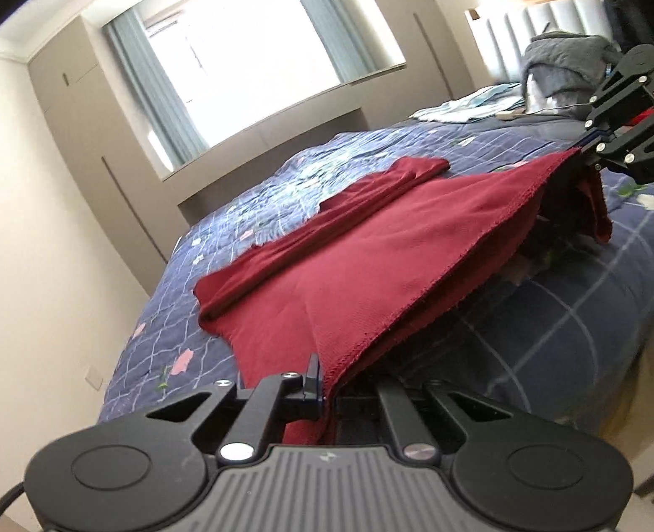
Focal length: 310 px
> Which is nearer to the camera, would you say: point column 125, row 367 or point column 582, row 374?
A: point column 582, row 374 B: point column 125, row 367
A
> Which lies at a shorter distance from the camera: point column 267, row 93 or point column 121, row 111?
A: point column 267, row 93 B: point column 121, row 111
B
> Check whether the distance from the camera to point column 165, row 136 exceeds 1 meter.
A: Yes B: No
A
